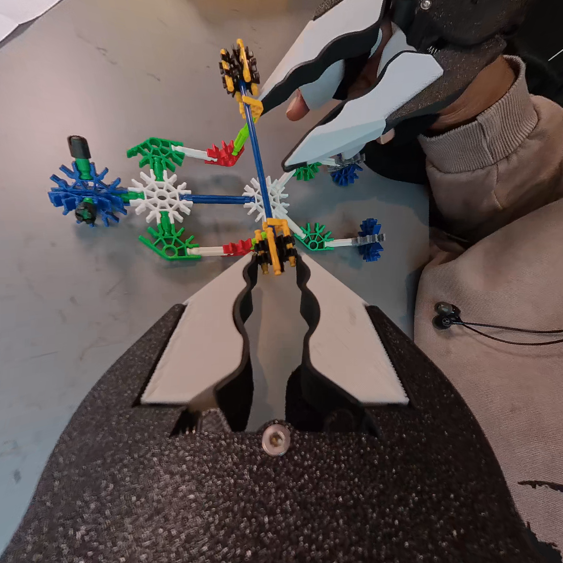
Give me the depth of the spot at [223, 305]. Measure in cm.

The spot at [223, 305] sits about 9.5 cm away.

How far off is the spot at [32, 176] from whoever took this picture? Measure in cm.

15.4 cm from the camera.

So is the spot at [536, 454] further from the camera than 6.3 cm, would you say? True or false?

true

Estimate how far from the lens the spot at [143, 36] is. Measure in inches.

I'd say 8.5 in.

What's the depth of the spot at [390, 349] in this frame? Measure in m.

I'd say 0.078 m.

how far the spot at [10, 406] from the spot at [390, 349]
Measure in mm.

Around 178 mm, point to point.

